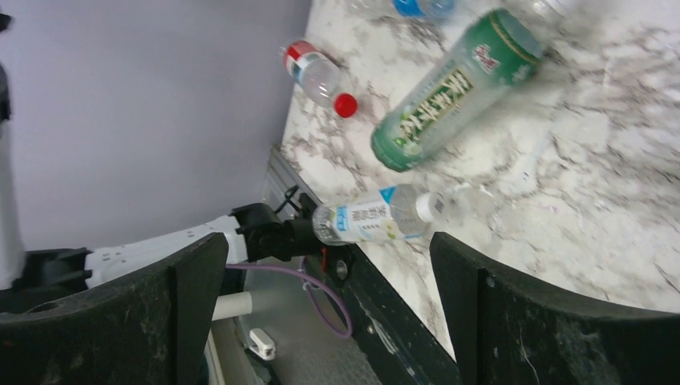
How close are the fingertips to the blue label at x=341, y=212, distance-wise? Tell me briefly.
About 11.6 in straight-line.
